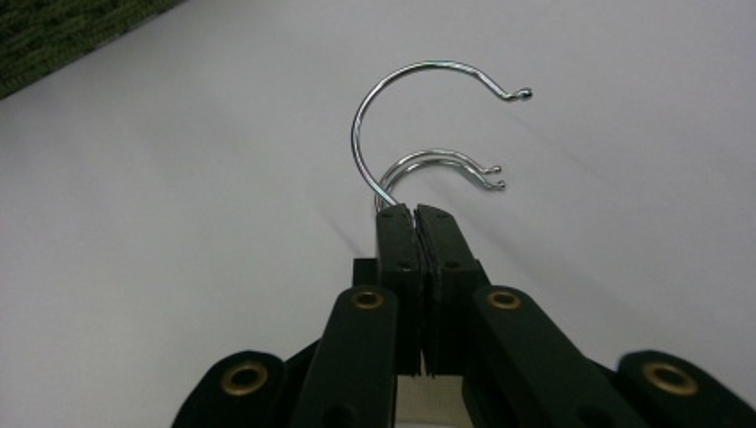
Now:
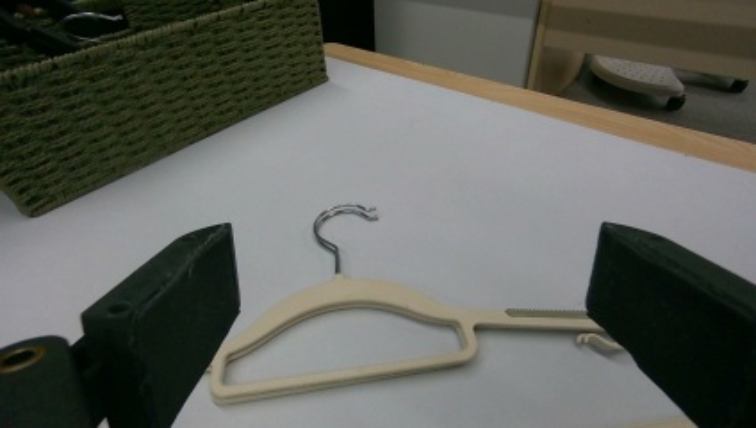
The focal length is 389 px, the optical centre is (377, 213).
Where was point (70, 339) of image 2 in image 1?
out of view
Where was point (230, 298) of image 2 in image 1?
on the gripper
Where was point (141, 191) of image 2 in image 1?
[112, 83]
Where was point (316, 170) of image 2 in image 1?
[390, 61]
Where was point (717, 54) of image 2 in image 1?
out of view
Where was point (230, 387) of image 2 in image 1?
out of view
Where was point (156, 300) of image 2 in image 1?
on the gripper
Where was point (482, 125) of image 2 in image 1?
out of view
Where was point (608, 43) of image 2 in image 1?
out of view
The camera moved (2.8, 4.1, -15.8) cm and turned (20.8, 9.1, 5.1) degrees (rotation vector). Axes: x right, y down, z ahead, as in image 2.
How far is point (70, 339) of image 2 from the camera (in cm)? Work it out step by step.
In image 1: out of view, so can't triangulate
Estimated depth: about 25.3 cm
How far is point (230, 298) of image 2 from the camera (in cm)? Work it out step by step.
In image 1: it moves with the camera, so can't triangulate
Estimated depth: about 8.7 cm
